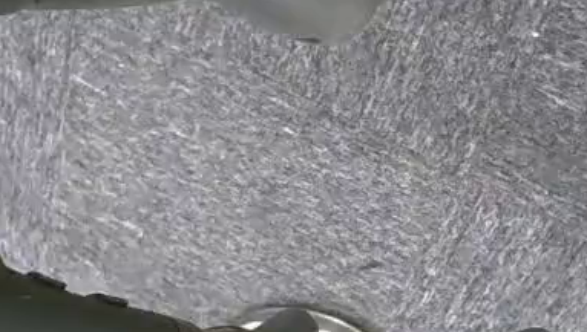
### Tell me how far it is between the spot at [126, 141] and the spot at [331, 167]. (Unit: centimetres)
27.8 centimetres

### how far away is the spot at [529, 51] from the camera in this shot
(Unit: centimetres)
60.0 centimetres

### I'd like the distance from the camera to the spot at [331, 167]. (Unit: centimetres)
75.1 centimetres

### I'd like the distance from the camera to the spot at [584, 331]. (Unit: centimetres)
68.8 centimetres

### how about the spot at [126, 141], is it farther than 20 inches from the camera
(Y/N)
Y

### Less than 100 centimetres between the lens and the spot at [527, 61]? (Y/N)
Y

